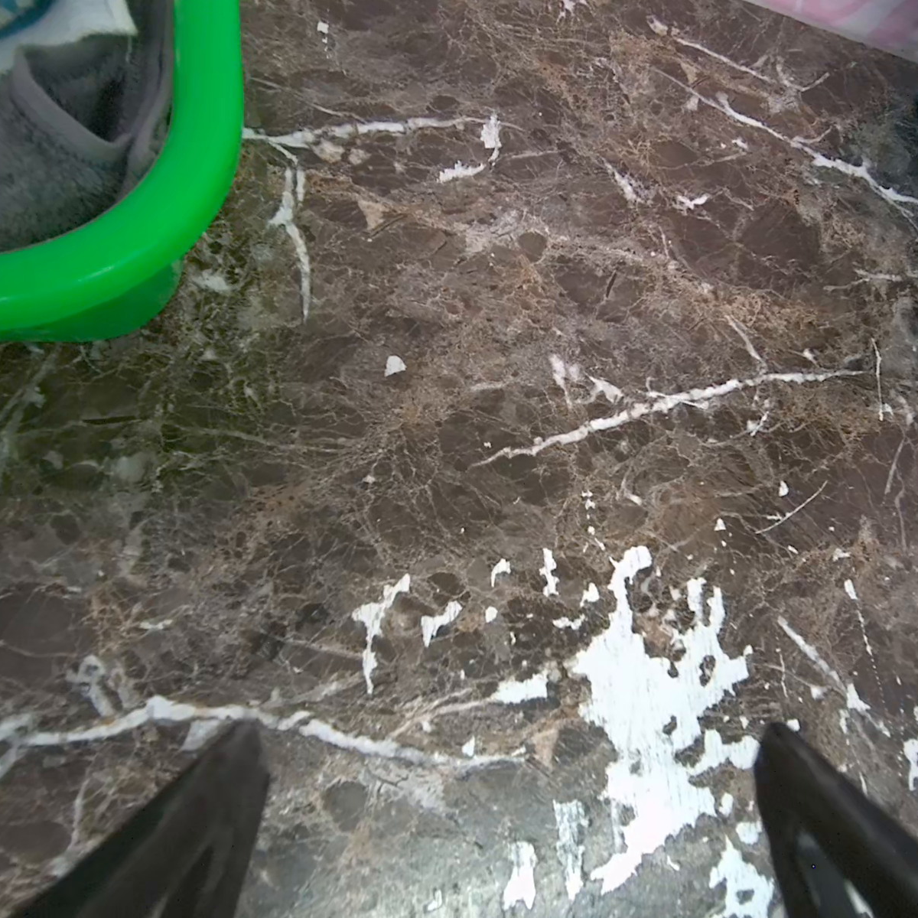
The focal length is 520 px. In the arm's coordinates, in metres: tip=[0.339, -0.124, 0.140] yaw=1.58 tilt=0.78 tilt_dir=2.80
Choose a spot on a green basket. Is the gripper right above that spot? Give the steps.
Green basket: pixel (28, 289)
Where the gripper would land: (397, 670)
Error right in the image: about -0.100 m
Error up in the image: about 0.089 m
Image right, in the arm's axes = (cos(yaw), sin(yaw)) = (cos(1.58), sin(1.58)) = (-0.009, 1.000)
Image up, in the arm's axes = (-sin(yaw), cos(yaw)) = (-1.000, -0.009)
Move = error right * image right + error up * image up = -0.100 * (-0.009, 1.000) + 0.089 * (-1.000, -0.009) = (-0.088, -0.101) m
Goal = tip + move = (0.339, -0.124) + (-0.088, -0.101) = (0.251, -0.225) m
Distance to move = sqrt((-0.088)^2 + (-0.101)^2) = 0.134 m
Lined up (within 0.02 m)? 0.134 >= 0.02, so no
